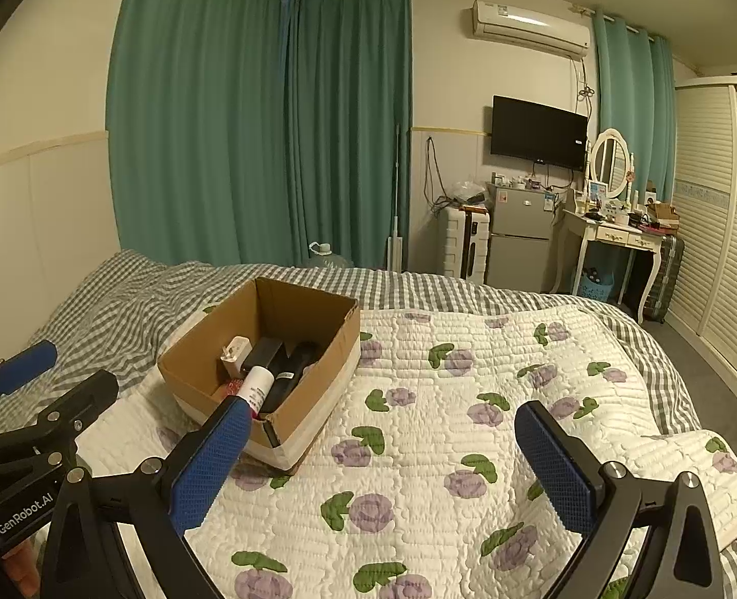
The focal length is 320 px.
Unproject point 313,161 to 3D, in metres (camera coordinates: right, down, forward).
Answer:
(-0.422, -1.046, 2.219)

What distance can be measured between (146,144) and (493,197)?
1827 millimetres

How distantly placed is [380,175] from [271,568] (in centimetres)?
232.0

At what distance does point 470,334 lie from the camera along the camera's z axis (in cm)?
49.5

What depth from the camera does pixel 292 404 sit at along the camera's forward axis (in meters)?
0.28

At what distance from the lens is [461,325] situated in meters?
0.51

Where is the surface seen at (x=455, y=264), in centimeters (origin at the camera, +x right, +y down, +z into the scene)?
(53.0, -21.5, 187.8)

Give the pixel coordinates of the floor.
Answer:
(693, 353)

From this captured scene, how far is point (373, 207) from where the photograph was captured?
2.31 metres

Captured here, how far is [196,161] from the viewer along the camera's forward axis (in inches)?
48.56

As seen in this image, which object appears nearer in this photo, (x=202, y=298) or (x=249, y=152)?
(x=202, y=298)

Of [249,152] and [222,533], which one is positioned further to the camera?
[249,152]

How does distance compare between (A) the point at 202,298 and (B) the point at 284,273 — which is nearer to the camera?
(A) the point at 202,298

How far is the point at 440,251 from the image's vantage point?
2.03m

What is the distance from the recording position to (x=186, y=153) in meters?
1.17

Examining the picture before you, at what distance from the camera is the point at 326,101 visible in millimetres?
2017

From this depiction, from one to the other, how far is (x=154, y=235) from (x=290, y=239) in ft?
4.58

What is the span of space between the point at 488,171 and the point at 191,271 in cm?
195.6
